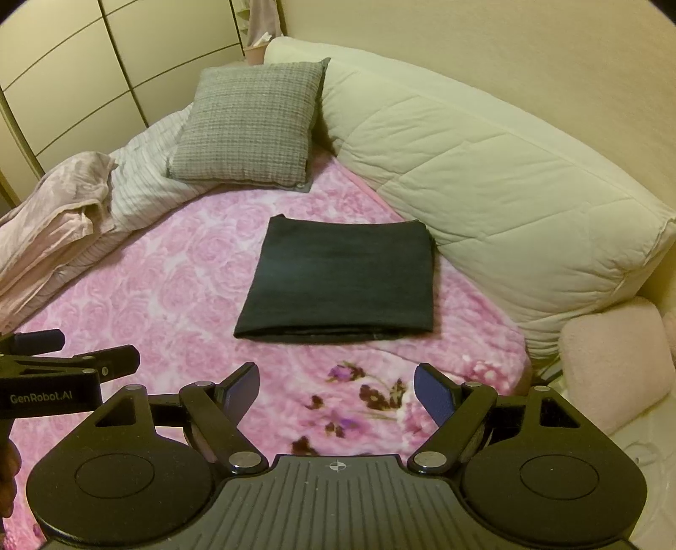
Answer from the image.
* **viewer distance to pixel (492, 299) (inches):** 19.0
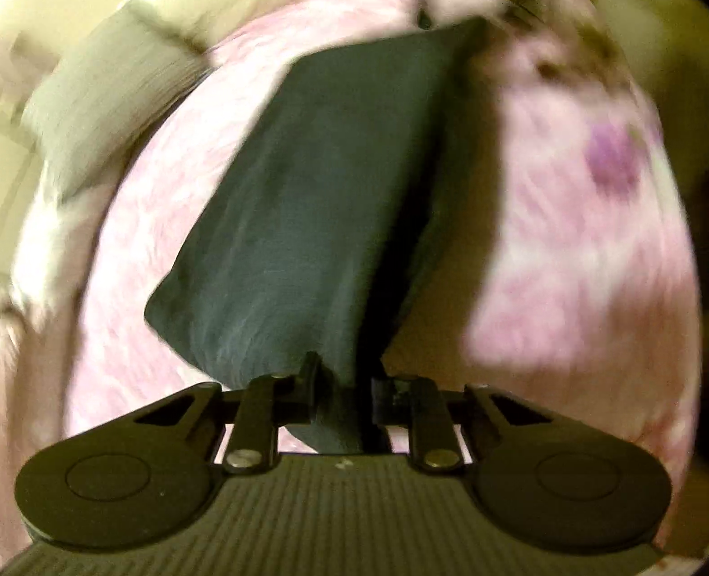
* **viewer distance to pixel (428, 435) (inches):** 2.8
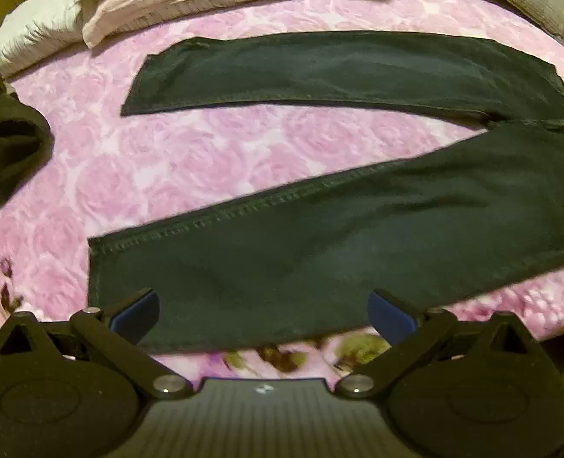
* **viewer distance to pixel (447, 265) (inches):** 14.0
